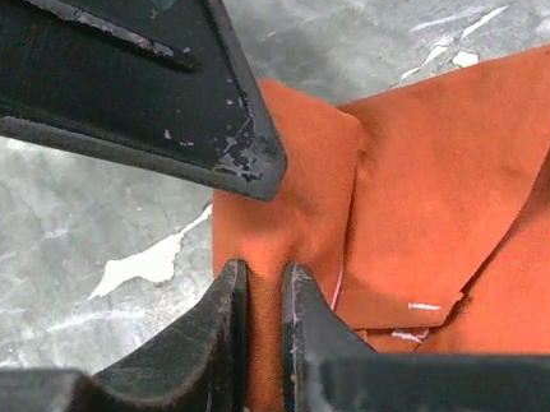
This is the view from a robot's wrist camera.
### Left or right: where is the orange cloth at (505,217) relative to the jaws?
Right

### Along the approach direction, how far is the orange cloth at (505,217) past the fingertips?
Approx. 0.011 metres

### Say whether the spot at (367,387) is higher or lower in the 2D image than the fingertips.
Lower

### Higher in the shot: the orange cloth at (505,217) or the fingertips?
The orange cloth at (505,217)

